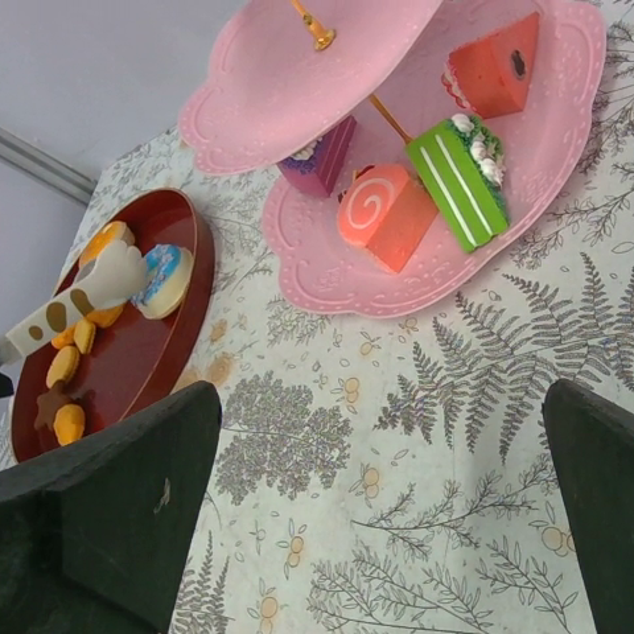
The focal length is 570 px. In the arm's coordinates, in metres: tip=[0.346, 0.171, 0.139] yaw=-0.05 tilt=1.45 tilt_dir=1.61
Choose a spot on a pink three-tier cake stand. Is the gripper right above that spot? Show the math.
Pink three-tier cake stand: at (552, 132)
Going straight down, the gripper lands at: (577, 497)
Offset right in the picture ≈ 0.026 m (measured in the arm's xy plane; from this camera angle, the point appears left of the landing spot)
Offset up in the picture ≈ 0.197 m
Picture right, in the arm's axes = (cos(yaw), sin(yaw)) = (cos(-0.05), sin(-0.05)) = (0.999, -0.050)
Picture up, in the arm's axes = (-sin(yaw), cos(yaw)) = (0.050, 0.999)
Move = offset right × picture right + offset up × picture up = 0.026 × (0.999, -0.050) + 0.197 × (0.050, 0.999) = (0.036, 0.196) m
Target = tip + move = (0.346, 0.171) + (0.036, 0.196) = (0.382, 0.367) m
Distance to move = √(0.036² + 0.196²) = 0.199 m
Lined up (within 0.02 m)? 0.199 ≥ 0.02, so no
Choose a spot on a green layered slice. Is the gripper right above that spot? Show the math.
Green layered slice: at (462, 178)
Going straight down, the gripper lands at: (577, 497)
Offset right in the picture ≈ -0.018 m
Offset up in the picture ≈ 0.166 m
Picture right, in the arm's axes = (cos(yaw), sin(yaw)) = (cos(-0.05), sin(-0.05)) = (0.999, -0.050)
Picture up, in the arm's axes = (-sin(yaw), cos(yaw)) = (0.050, 0.999)
Move = offset right × picture right + offset up × picture up = -0.018 × (0.999, -0.050) + 0.166 × (0.050, 0.999) = (-0.010, 0.167) m
Target = tip + move = (0.346, 0.171) + (-0.010, 0.167) = (0.336, 0.338) m
Distance to move = √((-0.010)² + 0.167²) = 0.167 m
Lined up (within 0.02 m)? 0.167 ≥ 0.02, so no
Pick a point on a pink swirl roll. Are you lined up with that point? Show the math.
Pink swirl roll: at (387, 211)
Going straight down, the gripper lands at: (577, 497)
Offset right in the picture ≈ -0.066 m
Offset up in the picture ≈ 0.166 m
Picture right, in the arm's axes = (cos(yaw), sin(yaw)) = (cos(-0.05), sin(-0.05)) = (0.999, -0.050)
Picture up, in the arm's axes = (-sin(yaw), cos(yaw)) = (0.050, 0.999)
Move = offset right × picture right + offset up × picture up = -0.066 × (0.999, -0.050) + 0.166 × (0.050, 0.999) = (-0.058, 0.169) m
Target = tip + move = (0.346, 0.171) + (-0.058, 0.169) = (0.288, 0.340) m
Distance to move = √((-0.058)² + 0.169²) = 0.179 m
Lined up (within 0.02 m)? 0.179 ≥ 0.02, so no
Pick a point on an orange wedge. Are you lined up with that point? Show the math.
Orange wedge: at (493, 64)
Going straight down, the gripper lands at: (577, 497)
Offset right in the picture ≈ 0.010 m (measured in the arm's xy plane; from this camera angle, the point appears left of the landing spot)
Offset up in the picture ≈ 0.238 m
Picture right, in the arm's axes = (cos(yaw), sin(yaw)) = (cos(-0.05), sin(-0.05)) = (0.999, -0.050)
Picture up, in the arm's axes = (-sin(yaw), cos(yaw)) = (0.050, 0.999)
Move = offset right × picture right + offset up × picture up = 0.010 × (0.999, -0.050) + 0.238 × (0.050, 0.999) = (0.022, 0.237) m
Target = tip + move = (0.346, 0.171) + (0.022, 0.237) = (0.368, 0.408) m
Distance to move = √(0.022² + 0.237²) = 0.238 m
Lined up (within 0.02 m)? 0.238 ≥ 0.02, so no
